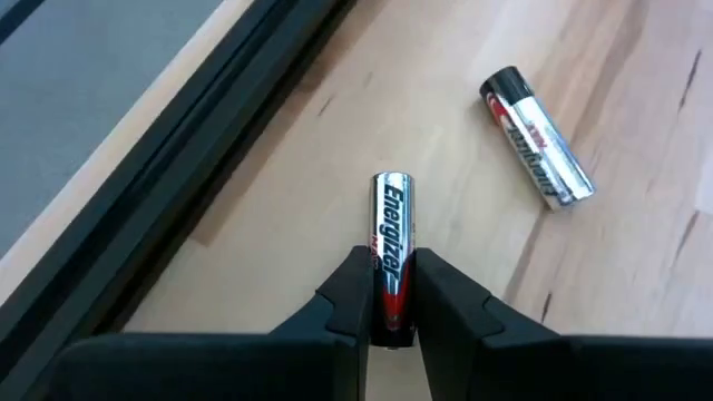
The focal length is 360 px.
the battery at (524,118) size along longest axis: 4 cm
